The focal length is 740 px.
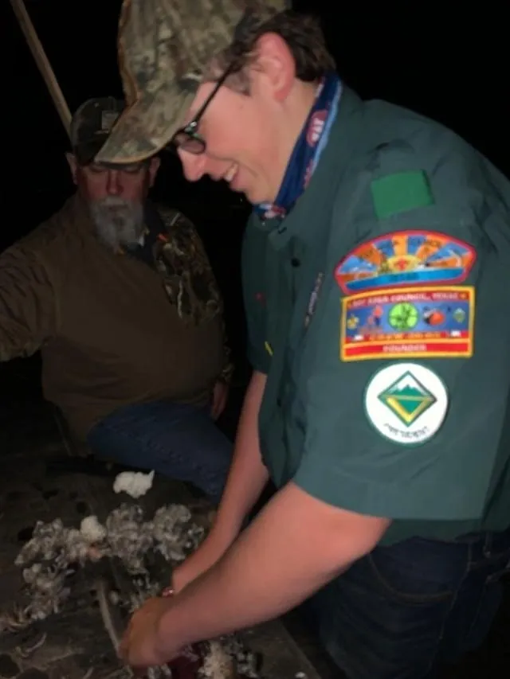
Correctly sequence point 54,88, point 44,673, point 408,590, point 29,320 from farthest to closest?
point 54,88 → point 29,320 → point 44,673 → point 408,590

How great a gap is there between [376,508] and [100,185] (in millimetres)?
1838

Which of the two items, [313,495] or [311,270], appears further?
[311,270]

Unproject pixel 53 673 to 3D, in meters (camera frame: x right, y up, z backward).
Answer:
(-0.46, -0.76, -1.69)

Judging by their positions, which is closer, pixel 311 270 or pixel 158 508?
pixel 311 270

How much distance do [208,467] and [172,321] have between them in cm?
50

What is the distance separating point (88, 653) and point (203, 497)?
66 cm

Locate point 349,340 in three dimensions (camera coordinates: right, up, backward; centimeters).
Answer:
(10, 0, -82)

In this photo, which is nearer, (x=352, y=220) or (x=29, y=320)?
(x=352, y=220)

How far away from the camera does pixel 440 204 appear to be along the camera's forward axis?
815 mm

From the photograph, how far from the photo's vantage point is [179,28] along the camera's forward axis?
901 mm

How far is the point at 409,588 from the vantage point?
1163mm

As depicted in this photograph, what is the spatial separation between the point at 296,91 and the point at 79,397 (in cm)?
177

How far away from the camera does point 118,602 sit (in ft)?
6.18

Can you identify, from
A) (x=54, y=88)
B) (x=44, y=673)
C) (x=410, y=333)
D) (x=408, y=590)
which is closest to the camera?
(x=410, y=333)

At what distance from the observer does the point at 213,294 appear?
8.60 feet

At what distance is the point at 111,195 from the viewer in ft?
7.96

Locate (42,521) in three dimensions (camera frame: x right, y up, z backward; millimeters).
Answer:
(-632, -543, -2213)

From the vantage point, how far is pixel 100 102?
2.37 metres

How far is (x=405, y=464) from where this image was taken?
82 cm

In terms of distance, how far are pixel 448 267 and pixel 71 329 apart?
1715 mm

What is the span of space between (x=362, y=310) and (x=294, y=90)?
305 mm

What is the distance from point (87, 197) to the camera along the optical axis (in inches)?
95.0
